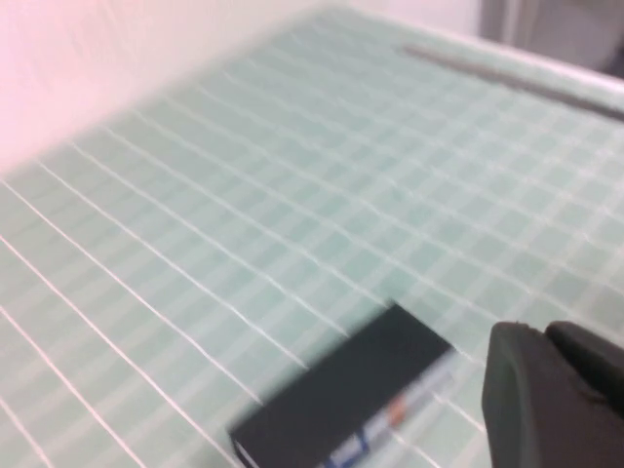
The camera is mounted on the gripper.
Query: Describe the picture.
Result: A blurry view shows a dark-topped, box-shaped object on a pale striped surface, with part of a dark gripper at the lower right.
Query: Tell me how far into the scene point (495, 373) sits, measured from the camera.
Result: 0.096 metres
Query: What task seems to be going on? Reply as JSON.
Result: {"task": "unclear, possibly approaching a box-shaped object on a striped surface"}
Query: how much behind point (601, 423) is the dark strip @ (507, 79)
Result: 0.688 metres
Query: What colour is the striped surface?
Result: The striped surface is pale green with lighter lines.
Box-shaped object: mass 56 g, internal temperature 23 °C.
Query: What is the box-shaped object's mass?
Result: The box-shaped object's mass is 56 g.
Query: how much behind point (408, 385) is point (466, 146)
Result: 0.255 metres
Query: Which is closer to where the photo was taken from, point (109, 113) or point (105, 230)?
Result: point (105, 230)
